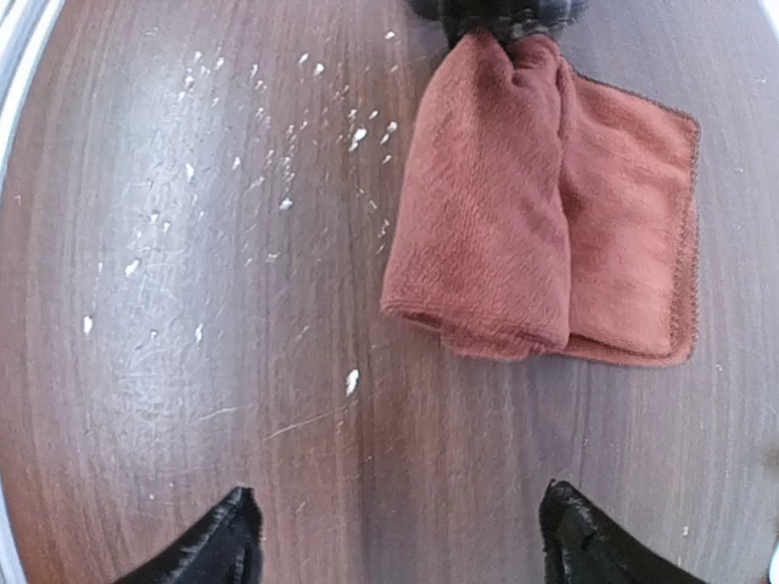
Please estimate how far the red towel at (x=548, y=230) lies ahead of the gripper tips along its pointing axis. Round it. 6 centimetres
what's the in-plane offset to the red towel from the tool tip's line
Round it. right 5 centimetres; up 5 centimetres
